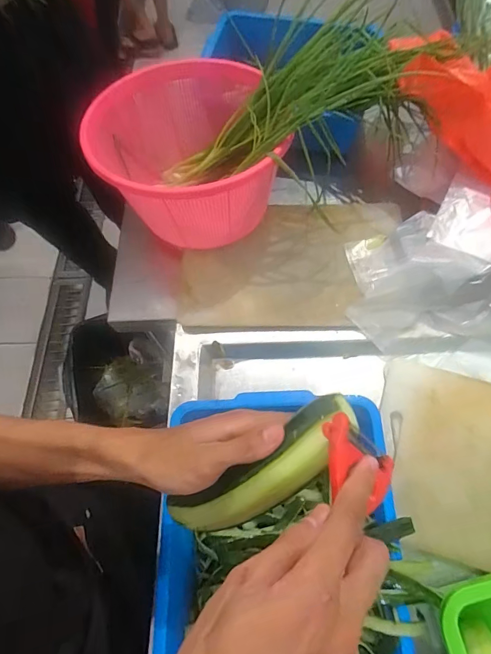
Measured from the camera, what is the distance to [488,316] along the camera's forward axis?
1.741 feet

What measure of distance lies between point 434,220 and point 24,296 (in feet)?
5.299

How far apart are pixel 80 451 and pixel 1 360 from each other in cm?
147.8

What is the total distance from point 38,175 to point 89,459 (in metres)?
1.056

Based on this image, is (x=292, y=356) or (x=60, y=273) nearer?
(x=292, y=356)

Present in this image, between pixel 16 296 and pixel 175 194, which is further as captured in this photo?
pixel 16 296

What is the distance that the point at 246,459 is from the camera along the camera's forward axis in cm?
27.2

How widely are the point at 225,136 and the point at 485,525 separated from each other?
634mm

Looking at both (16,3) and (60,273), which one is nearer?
(16,3)

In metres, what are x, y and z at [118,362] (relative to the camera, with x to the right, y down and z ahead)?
(-0.373, 0.105, 1.189)

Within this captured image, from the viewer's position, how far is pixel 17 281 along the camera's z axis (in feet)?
5.504

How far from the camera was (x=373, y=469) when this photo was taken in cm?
23.9

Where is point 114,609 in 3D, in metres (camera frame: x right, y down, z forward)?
(-0.157, 0.344, 0.480)

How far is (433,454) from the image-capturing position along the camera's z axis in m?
0.486

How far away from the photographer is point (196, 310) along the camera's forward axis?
0.592 m

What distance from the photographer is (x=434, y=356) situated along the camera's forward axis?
54.8 centimetres

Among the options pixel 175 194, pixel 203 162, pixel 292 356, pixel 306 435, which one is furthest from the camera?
pixel 203 162

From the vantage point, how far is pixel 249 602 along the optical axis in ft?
0.622

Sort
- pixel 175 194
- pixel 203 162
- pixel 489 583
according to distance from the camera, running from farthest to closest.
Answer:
pixel 203 162
pixel 175 194
pixel 489 583

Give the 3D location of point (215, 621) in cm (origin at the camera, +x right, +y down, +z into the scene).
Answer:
(-1.4, 14.5, 19.1)

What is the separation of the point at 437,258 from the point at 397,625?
42.1 centimetres

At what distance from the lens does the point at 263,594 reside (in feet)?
0.625
